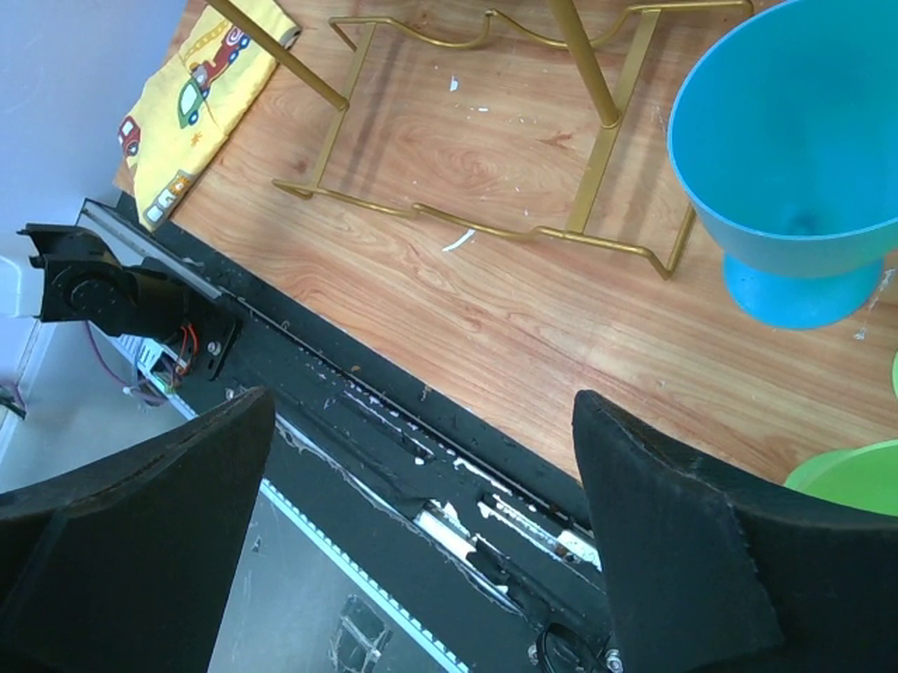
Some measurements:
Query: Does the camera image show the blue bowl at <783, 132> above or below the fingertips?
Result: Above
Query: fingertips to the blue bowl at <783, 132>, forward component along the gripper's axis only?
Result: 12.0 centimeters
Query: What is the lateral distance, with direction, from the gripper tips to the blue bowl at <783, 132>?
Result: Right by 14.2 centimeters
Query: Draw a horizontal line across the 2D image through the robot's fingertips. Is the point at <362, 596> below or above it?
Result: Below
